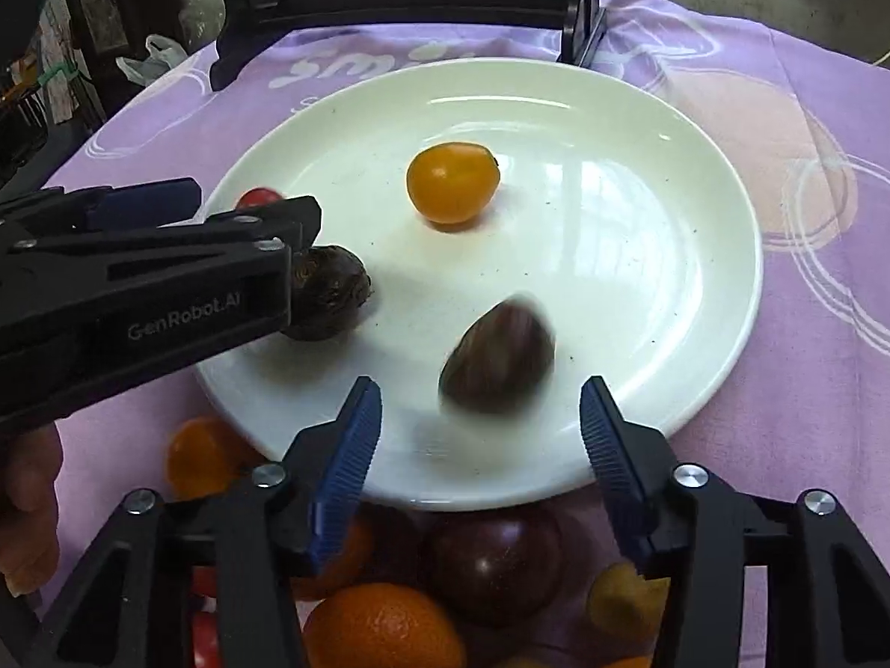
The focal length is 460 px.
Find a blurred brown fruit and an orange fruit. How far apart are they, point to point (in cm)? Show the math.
Blurred brown fruit: pixel (497, 354), depth: about 13.4 cm
Orange fruit: pixel (452, 182), depth: about 19.5 cm
Difference across the image: about 6.5 cm
Depth difference = 19.5 - 13.4 = 6.1 cm
Distance = sqrt(difference across the image^2 + depth difference^2) = sqrt(6.5^2 + 6.1^2) = 8.9 cm
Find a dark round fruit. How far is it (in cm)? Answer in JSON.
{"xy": [330, 292], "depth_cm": 16.7}
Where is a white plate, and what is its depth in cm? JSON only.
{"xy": [667, 150], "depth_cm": 22.0}
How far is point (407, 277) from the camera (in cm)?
20.1
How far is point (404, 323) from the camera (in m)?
0.18
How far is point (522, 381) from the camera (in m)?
0.14
